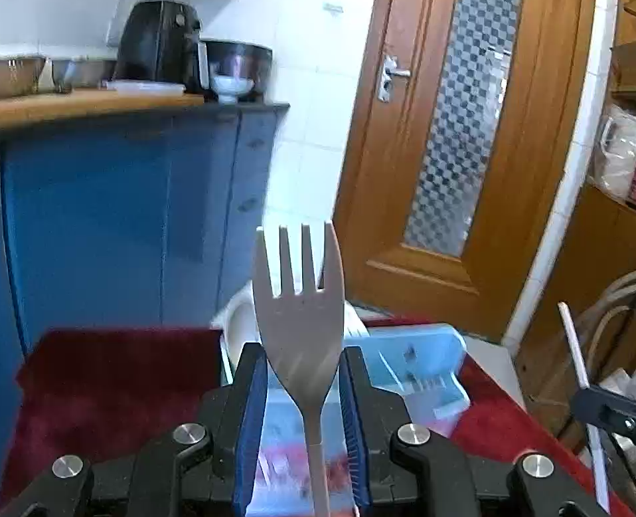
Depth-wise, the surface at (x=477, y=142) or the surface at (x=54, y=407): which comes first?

the surface at (x=54, y=407)

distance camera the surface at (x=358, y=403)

about 0.3 ft

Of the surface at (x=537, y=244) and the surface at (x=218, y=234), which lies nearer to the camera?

the surface at (x=218, y=234)

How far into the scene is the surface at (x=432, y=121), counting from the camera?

about 4.8 ft

